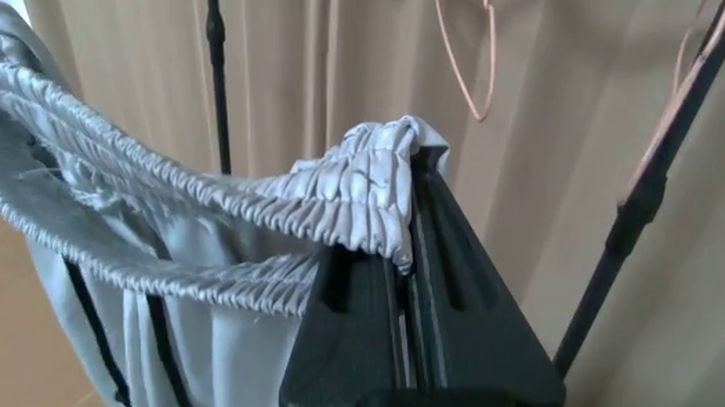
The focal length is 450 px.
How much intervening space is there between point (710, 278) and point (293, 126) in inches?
29.66

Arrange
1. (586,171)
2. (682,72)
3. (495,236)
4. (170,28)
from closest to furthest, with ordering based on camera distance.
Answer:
(682,72)
(586,171)
(495,236)
(170,28)

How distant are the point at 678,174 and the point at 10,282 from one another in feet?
5.494

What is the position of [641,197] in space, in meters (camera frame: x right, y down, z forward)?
(0.275, -0.005, 0.441)

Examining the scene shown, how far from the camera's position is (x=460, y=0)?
63.6 centimetres

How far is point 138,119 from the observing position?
1311 mm

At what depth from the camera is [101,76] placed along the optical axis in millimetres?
1312

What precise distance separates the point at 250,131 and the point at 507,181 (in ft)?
1.983

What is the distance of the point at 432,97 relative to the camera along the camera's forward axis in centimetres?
73.9

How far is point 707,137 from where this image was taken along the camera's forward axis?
0.550m

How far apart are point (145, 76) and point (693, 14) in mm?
1173

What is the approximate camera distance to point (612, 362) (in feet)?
2.573

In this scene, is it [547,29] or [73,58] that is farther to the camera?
[73,58]

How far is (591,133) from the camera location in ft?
2.055

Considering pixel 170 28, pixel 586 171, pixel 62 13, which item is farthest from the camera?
pixel 62 13

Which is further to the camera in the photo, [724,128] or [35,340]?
[35,340]

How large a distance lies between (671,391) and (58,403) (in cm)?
126.5

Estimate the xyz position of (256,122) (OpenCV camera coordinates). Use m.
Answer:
(-0.241, -0.186, 1.023)

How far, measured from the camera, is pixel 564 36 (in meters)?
0.591

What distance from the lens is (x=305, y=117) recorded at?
2.970 ft

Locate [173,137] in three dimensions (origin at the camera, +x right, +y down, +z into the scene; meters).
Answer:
(-0.528, -0.186, 1.252)

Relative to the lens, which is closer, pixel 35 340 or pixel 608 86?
pixel 608 86

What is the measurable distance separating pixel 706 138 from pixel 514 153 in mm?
243
